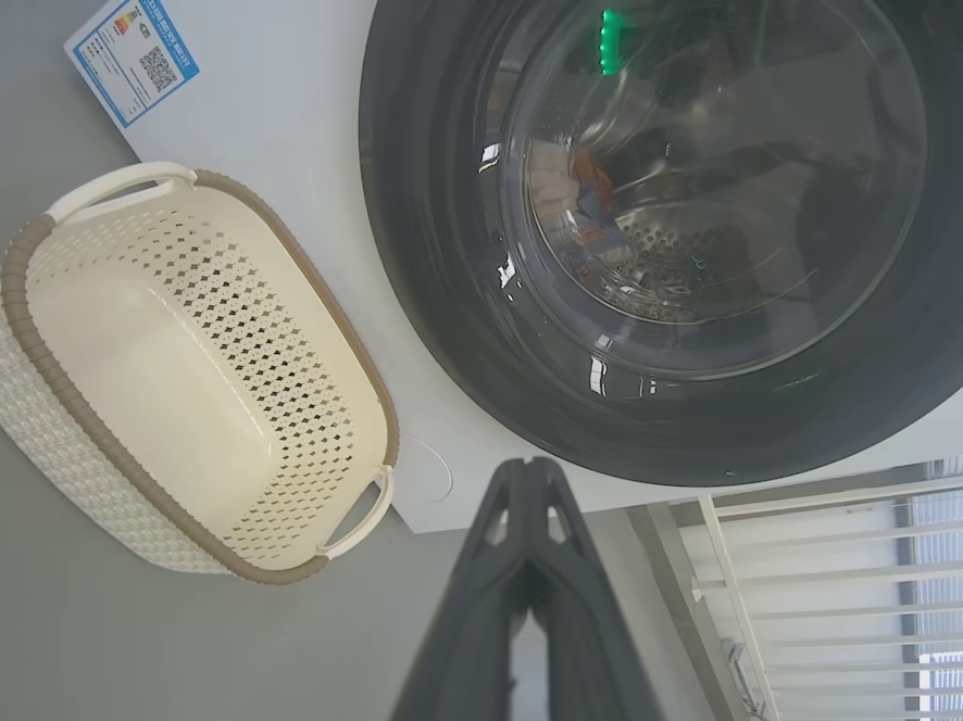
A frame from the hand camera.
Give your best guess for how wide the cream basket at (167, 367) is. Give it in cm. About 29.1 cm across.
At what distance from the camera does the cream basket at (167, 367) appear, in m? Maybe 0.465 m.
